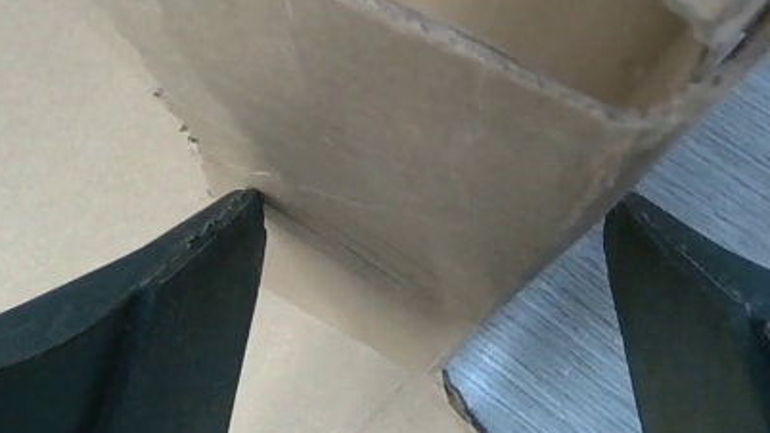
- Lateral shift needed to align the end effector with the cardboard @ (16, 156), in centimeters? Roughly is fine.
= left 16
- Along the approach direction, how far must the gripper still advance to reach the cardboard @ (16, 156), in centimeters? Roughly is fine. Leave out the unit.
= 9
